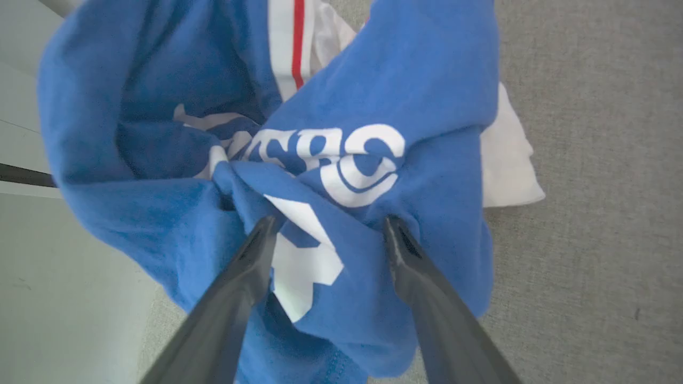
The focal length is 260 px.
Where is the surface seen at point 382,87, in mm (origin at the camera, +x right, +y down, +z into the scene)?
(16, -46, 103)

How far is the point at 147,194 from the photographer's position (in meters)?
0.11

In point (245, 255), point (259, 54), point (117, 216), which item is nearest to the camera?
point (245, 255)

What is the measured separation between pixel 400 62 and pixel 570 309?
0.14 metres

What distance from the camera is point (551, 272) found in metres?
0.13

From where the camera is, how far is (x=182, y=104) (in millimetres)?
129

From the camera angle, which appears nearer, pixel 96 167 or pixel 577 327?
pixel 96 167

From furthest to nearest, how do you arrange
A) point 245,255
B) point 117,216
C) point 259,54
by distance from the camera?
point 259,54 > point 117,216 > point 245,255

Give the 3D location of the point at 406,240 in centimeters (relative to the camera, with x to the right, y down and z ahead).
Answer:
(2.3, 1.3, 9.4)

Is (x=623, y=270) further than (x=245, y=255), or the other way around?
(x=623, y=270)

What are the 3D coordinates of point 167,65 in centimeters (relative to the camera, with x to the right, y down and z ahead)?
(-7.7, -6.2, 11.4)

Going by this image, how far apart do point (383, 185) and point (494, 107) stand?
0.168 ft

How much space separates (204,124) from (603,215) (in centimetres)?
21.4

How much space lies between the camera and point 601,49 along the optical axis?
148 millimetres

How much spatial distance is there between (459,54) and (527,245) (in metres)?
0.10

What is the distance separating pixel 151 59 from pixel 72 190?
0.06m

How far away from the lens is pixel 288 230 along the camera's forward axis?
109 mm

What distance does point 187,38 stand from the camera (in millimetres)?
113

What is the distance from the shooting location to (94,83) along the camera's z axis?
91mm

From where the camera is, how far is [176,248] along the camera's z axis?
5.01 inches

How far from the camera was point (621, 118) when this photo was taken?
5.38 inches

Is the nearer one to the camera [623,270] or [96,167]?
[96,167]
